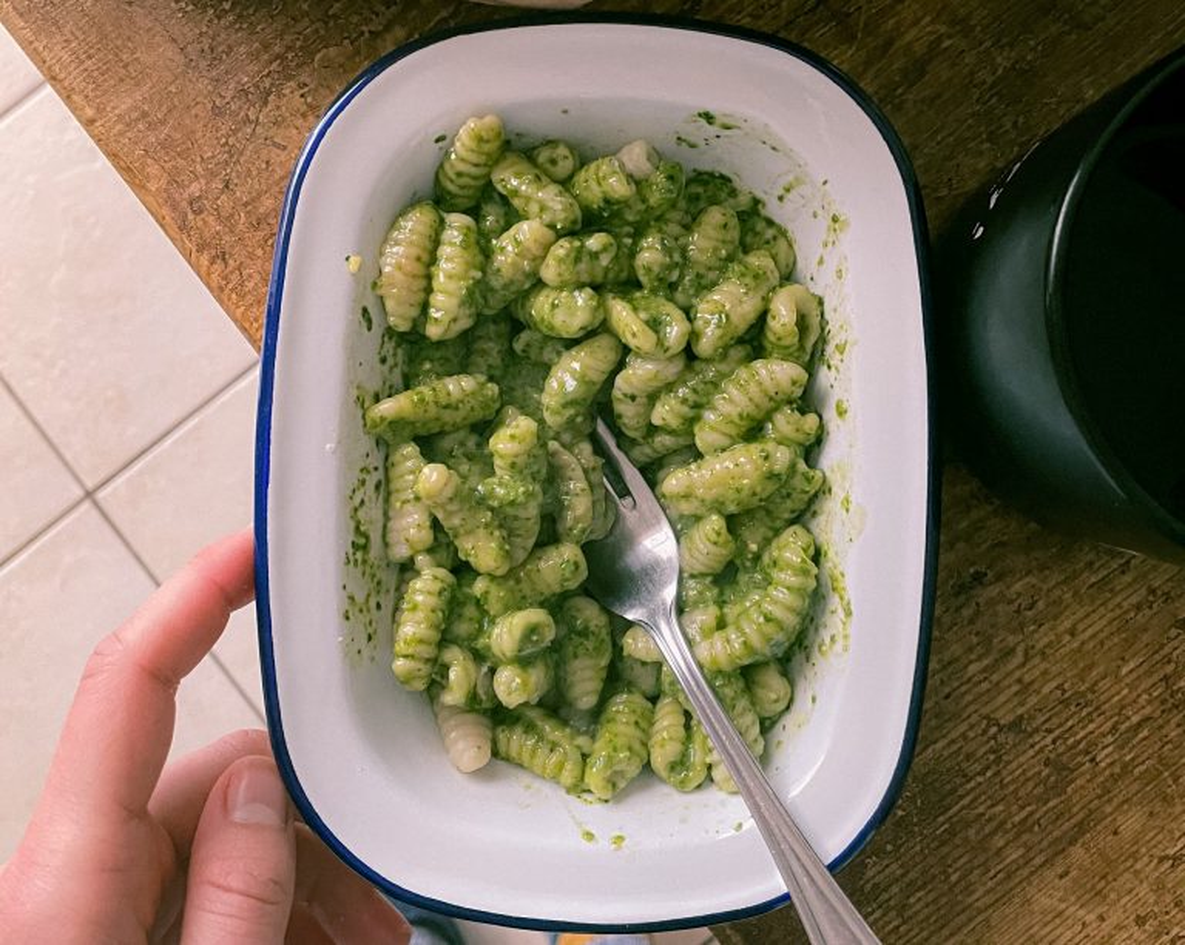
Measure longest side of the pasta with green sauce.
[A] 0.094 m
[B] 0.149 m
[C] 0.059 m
B
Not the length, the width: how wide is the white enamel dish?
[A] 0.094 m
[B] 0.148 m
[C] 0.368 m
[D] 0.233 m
B
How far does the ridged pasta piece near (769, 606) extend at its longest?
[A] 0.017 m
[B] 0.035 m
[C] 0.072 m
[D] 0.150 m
B
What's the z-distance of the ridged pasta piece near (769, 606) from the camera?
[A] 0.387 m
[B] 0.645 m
A
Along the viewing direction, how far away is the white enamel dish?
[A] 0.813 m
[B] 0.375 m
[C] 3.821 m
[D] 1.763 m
B
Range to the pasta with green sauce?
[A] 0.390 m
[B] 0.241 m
A
